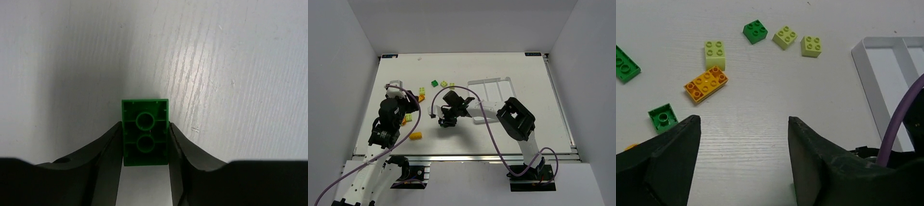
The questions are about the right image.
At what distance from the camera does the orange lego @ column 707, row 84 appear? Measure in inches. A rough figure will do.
The orange lego @ column 707, row 84 appears at a camera distance of 15 inches.

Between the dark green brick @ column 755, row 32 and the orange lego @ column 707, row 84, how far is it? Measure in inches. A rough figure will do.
The orange lego @ column 707, row 84 and the dark green brick @ column 755, row 32 sit about 5 inches from each other.

